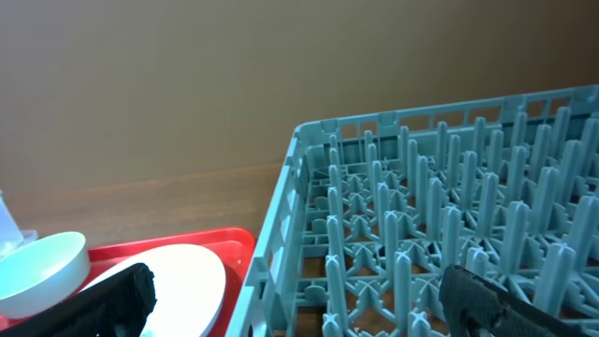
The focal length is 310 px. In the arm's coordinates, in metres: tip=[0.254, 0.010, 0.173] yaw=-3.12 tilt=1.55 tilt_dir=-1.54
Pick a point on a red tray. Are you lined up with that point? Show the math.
Red tray: at (229, 241)
Going straight down, the gripper lands: below the image
Error right in the image ≈ -0.128 m
Error up in the image ≈ 0.262 m
Image right, in the arm's axes = (cos(yaw), sin(yaw)) = (cos(-3.12), sin(-3.12)) = (-1.000, -0.022)
Image up, in the arm's axes = (-sin(yaw), cos(yaw)) = (0.022, -1.000)
Move = error right × image right + error up × image up = -0.128 × (-1.000, -0.022) + 0.262 × (0.022, -1.000) = (0.134, -0.259) m
New position = tip + move = (0.254, 0.010) + (0.134, -0.259) = (0.388, -0.249) m
Distance to move = √(0.134² + (-0.259)²) = 0.292 m
Lined up (within 0.02 m)? 0.292 ≥ 0.02, so no
